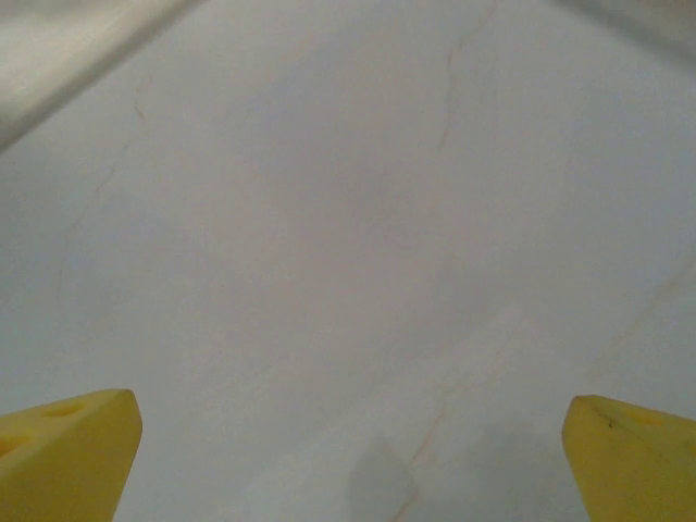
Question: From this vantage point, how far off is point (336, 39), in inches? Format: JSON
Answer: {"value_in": 11.2}

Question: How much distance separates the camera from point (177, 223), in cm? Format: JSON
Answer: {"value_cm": 26.2}

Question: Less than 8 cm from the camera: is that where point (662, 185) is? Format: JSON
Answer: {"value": false}

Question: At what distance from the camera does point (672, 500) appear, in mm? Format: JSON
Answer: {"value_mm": 65}

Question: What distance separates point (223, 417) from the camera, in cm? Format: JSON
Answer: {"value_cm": 20.2}

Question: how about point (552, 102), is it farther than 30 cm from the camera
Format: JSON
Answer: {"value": false}

